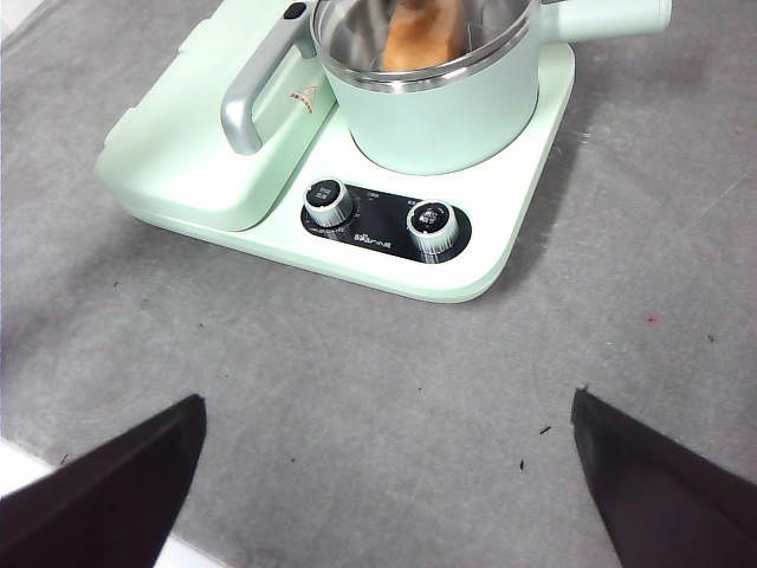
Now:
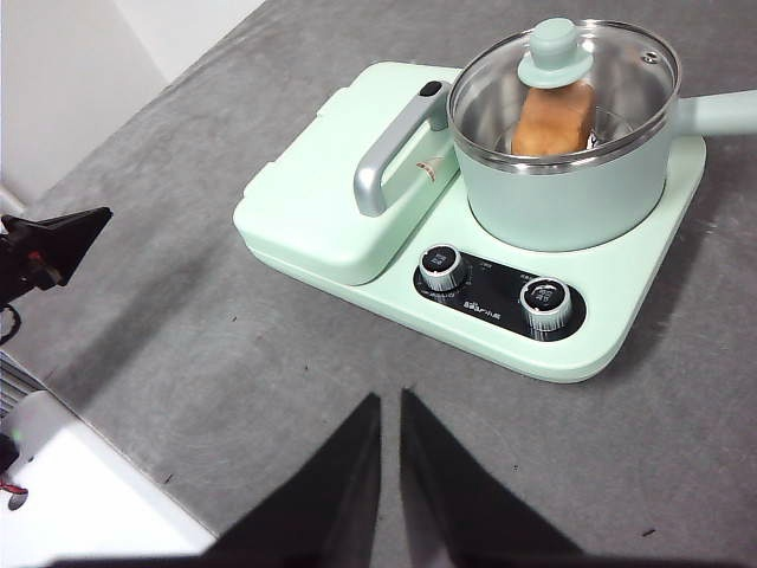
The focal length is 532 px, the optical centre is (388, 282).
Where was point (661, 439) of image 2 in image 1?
[551, 342]
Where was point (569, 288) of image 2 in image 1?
[453, 208]
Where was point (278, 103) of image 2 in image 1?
[139, 45]
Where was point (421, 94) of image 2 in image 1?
[285, 16]
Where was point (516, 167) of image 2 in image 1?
[390, 86]
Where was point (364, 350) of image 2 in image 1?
[261, 299]
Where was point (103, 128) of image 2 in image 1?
out of view
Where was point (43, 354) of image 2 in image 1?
out of view
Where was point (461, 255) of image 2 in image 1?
[347, 187]
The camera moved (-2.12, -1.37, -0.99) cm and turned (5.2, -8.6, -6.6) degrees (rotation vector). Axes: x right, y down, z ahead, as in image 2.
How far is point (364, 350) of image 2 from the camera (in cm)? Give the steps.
In image 1: (261, 299)
Lens distortion: small
Without the rotation = (261, 299) rotated by (-5.2, 8.6, 6.6) degrees = (339, 337)
Disparity in x = 339 − 364 = -25 px
Pixels from centre = 339 − 388 = -49 px
Depth = (focal length × move right − pixels from centre × move ahead) ÷ disparity = (532 × (-2.12) − (-49) × (-0.99)) ÷ (-25) = (-1127.84 − 48.51) ÷ (-25) = -1176.35 ÷ (-25) = 47.1 cm
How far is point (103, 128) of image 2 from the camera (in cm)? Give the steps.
In image 1: out of view, so can't triangulate
Depth ≈ 143.8 cm
